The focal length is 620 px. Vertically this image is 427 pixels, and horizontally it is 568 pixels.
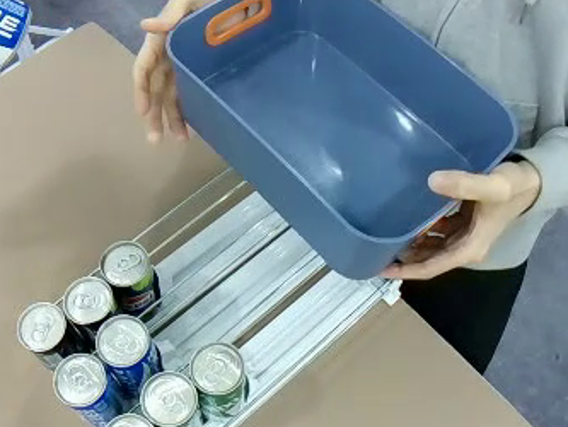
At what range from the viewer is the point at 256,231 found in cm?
77.0

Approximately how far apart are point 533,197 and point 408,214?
11.4cm

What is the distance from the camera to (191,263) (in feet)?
2.438

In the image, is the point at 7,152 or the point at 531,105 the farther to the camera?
the point at 7,152

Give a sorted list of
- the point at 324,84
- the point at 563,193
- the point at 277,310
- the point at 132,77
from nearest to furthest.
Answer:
the point at 563,193 → the point at 324,84 → the point at 277,310 → the point at 132,77

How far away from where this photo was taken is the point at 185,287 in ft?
2.385

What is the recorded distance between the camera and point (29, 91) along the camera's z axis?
0.882 meters

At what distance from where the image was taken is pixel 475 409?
0.678 meters

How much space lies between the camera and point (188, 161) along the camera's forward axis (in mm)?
828

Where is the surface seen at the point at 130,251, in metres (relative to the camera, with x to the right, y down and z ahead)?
(-0.158, 0.038, 0.618)

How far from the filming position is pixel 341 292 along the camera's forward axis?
0.735 metres

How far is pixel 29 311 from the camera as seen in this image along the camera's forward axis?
57.7 centimetres

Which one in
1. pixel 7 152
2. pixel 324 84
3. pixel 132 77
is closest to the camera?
pixel 324 84

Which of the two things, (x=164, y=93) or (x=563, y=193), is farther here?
(x=164, y=93)

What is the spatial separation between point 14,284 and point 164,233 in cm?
20.5

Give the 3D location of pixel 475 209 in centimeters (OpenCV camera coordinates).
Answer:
(15.9, -0.5, 49.5)

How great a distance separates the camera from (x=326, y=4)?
0.602 meters

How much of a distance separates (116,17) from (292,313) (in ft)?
5.942

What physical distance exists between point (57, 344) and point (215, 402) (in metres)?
0.166

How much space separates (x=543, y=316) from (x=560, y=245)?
10.52 inches

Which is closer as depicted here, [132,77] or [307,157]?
[307,157]

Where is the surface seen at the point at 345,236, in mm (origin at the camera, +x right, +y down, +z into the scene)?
(45, 16, 445)

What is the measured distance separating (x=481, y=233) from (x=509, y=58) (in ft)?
0.609
